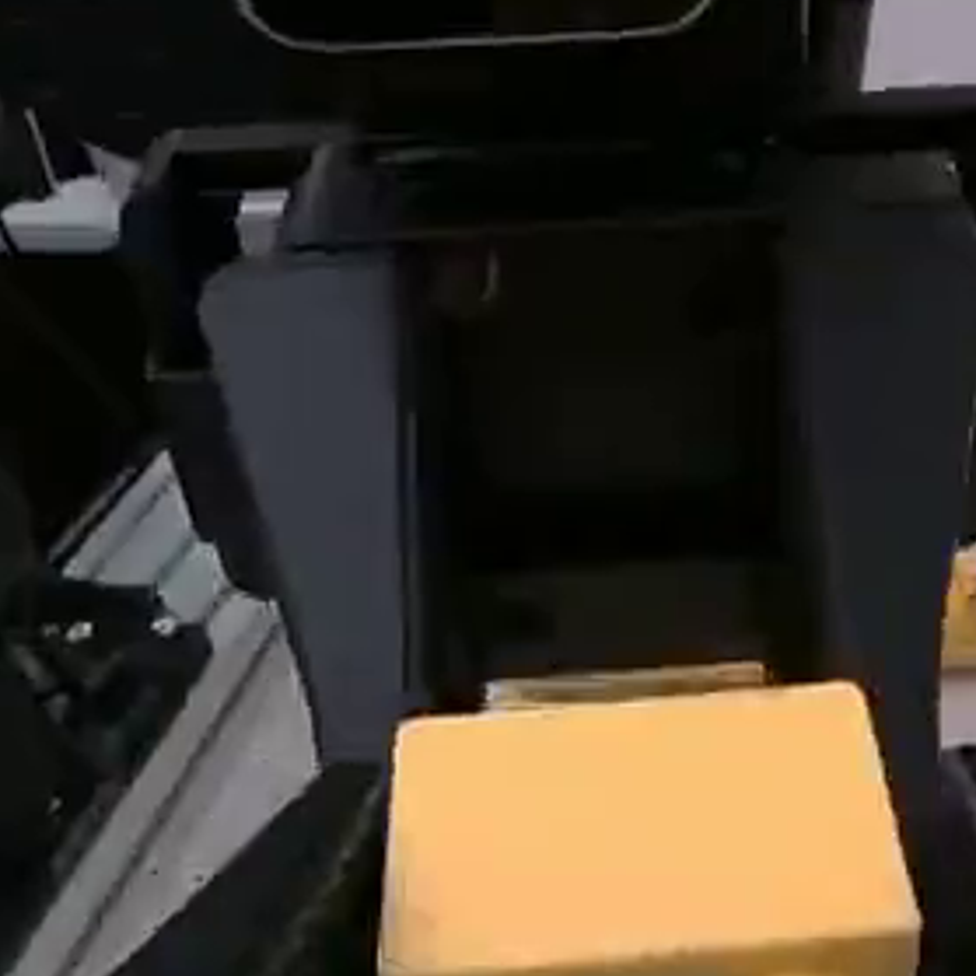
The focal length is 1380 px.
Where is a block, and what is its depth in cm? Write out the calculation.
Pixel: (645, 862)
Edge pixels: (383, 918), (918, 918)
Apparent size = 918 - 383 = 535 px
Physical size ~ 3.1 cm
Depth = focal length * physical size / apparent size = 1380 * 3.1 / 535 = 8.0 cm
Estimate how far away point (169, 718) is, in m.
0.535
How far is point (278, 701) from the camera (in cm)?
56.8
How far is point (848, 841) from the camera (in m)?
0.083
